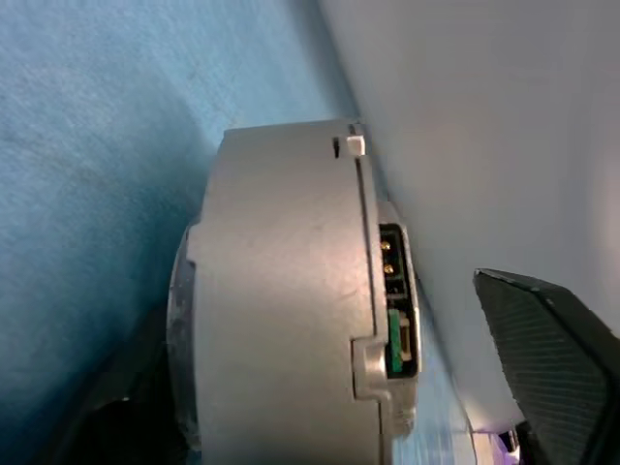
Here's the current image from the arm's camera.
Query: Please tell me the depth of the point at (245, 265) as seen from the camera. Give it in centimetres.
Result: 6.2
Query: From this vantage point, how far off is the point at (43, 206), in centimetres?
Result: 7.1
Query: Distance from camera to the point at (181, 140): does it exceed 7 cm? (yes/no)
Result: Yes
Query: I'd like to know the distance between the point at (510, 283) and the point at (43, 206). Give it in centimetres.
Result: 9.8
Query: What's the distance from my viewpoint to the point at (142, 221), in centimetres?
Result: 9.1
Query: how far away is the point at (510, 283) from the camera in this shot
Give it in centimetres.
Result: 8.6
